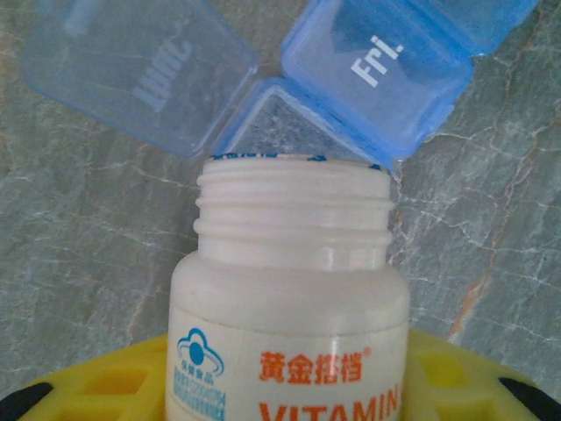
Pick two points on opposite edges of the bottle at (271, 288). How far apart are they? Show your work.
Actual size ≈ 4.4 cm
Opposite edges: (171, 286), (408, 291)
Size in the image = √((408 − 171)² + (291 − 286)²) = 237 px
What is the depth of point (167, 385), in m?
0.06
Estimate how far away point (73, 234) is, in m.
0.11
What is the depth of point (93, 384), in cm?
6.4
